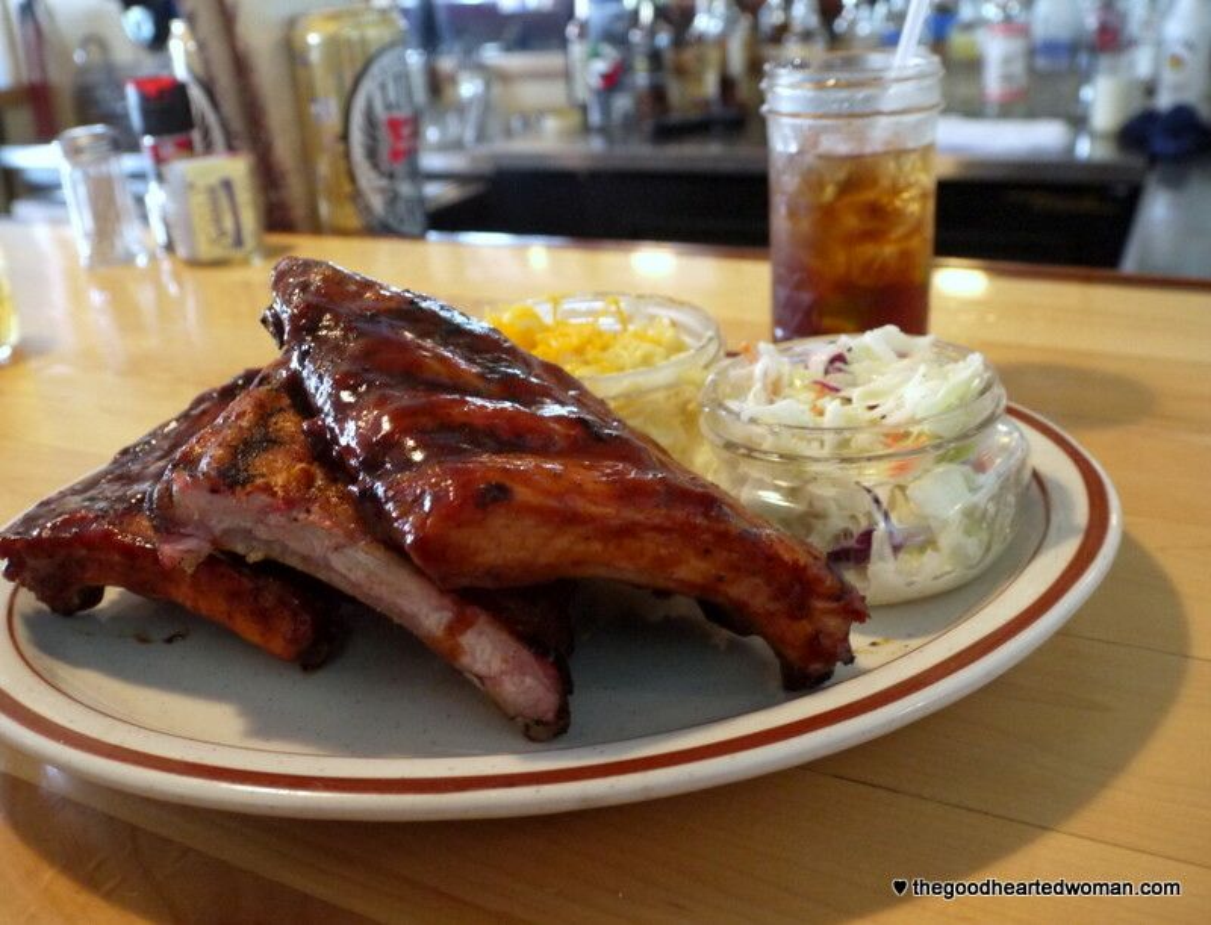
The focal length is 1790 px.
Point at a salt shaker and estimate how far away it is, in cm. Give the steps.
Position in the image: (99, 199)
Opposite edges: (79, 126), (115, 264)
Apparent size = √((115 − 79)² + (264 − 126)²) = 143 px
Physical size ≈ 8.8 cm
Depth = focal length × physical size ÷ apparent size = 1790 × 8.8 ÷ 143 = 110.2 cm
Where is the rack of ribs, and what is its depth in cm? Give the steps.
Position in the image: (533, 471)
Opposite edges: (265, 317), (851, 657)
Apparent size = √((851 − 265)² + (657 − 317)²) = 677 px
Physical size ≈ 20.1 cm
Depth = focal length × physical size ÷ apparent size = 1790 × 20.1 ÷ 677 = 53.1 cm
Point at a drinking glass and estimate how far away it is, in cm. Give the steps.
Position in the image: (852, 191)
Opposite edges: (846, 330), (859, 52)
Apparent size = √((859 − 846)² + (330 − 52)²) = 278 px
Physical size ≈ 11.5 cm
Depth = focal length × physical size ÷ apparent size = 1790 × 11.5 ÷ 278 = 74.0 cm
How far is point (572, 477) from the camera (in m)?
0.525
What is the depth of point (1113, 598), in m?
0.594
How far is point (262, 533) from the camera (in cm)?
53.6
